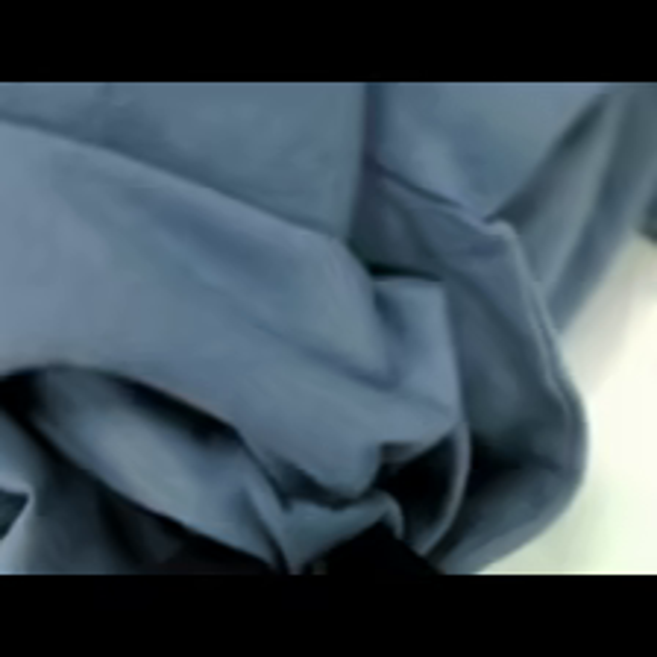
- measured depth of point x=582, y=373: 16.1 centimetres
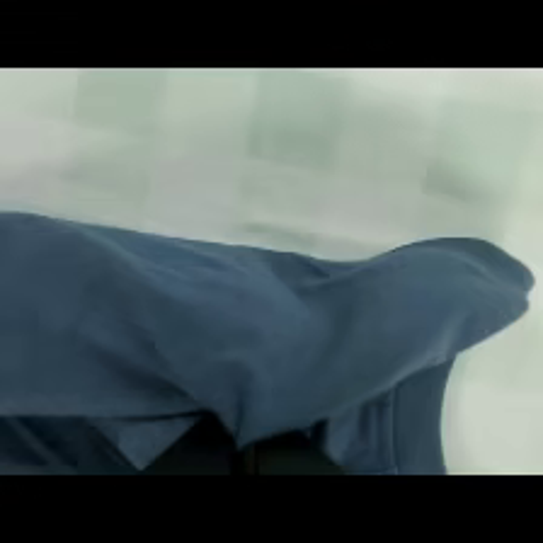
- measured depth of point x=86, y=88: 24.5 centimetres
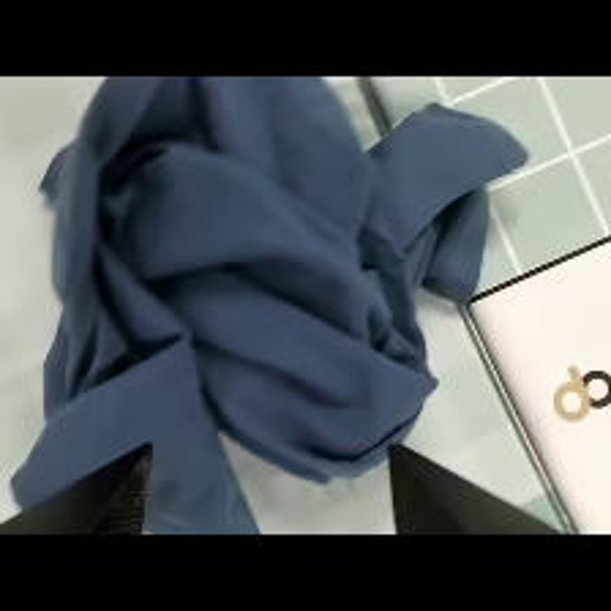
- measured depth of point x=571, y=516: 32.6 centimetres
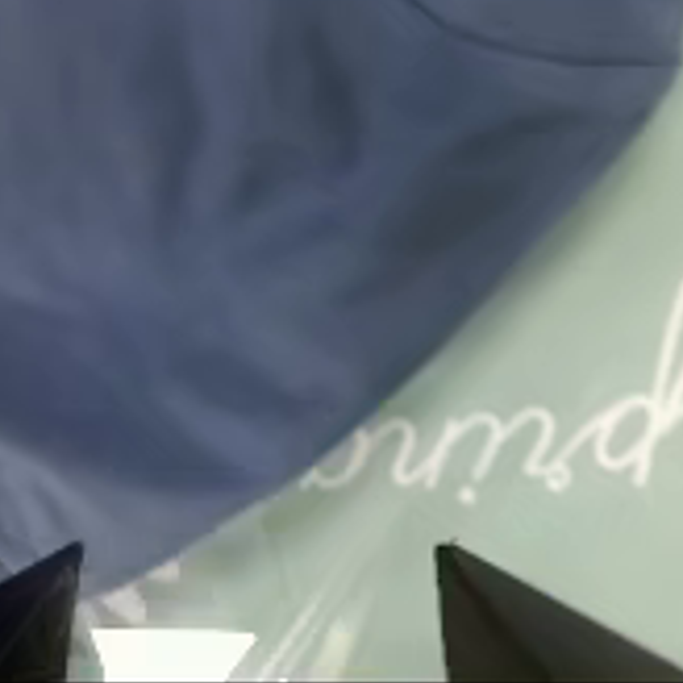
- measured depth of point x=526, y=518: 20.7 centimetres
